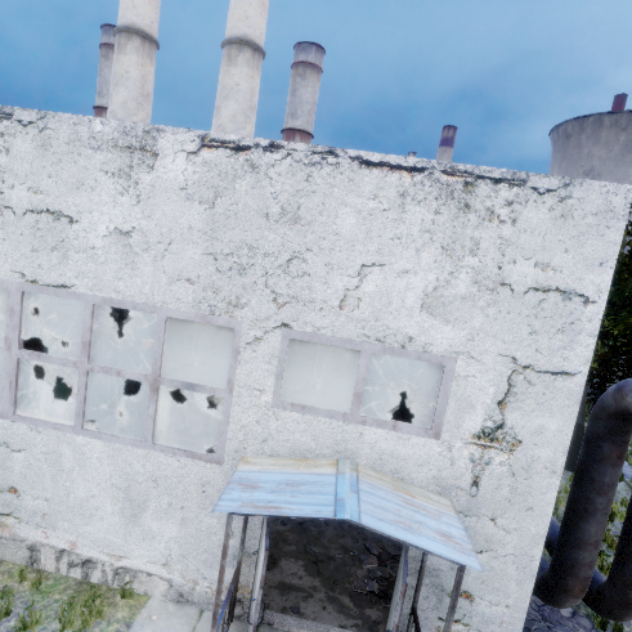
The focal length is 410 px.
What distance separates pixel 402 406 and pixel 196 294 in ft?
47.3

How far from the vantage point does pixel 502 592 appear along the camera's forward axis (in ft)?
22.1

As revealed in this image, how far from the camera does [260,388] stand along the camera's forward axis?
21.8 ft

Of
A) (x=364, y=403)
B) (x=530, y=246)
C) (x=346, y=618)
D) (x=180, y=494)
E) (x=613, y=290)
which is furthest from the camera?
(x=364, y=403)

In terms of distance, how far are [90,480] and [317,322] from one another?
4.90 meters

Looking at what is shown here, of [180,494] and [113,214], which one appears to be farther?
[180,494]

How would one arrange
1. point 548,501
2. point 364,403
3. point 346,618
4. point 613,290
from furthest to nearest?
1. point 364,403
2. point 613,290
3. point 346,618
4. point 548,501

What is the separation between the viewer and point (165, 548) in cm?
711

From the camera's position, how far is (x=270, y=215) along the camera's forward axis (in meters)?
6.30

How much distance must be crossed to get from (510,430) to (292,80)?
250 feet

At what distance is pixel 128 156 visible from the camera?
250 inches

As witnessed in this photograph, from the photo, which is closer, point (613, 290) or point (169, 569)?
point (169, 569)

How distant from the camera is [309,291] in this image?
21.0 ft

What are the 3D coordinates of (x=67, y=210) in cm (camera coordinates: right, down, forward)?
(-406, -172, 652)

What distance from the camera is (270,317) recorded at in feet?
21.3

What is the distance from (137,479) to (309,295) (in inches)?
173

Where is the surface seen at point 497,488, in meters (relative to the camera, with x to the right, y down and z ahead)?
(2.80, 2.67, 6.55)

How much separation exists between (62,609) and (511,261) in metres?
8.75

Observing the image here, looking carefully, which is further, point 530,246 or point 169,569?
point 169,569

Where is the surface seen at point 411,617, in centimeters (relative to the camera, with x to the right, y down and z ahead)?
(153, 487, 677)

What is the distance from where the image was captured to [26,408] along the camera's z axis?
43.1 ft

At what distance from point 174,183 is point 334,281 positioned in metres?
2.93

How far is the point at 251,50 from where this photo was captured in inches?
956
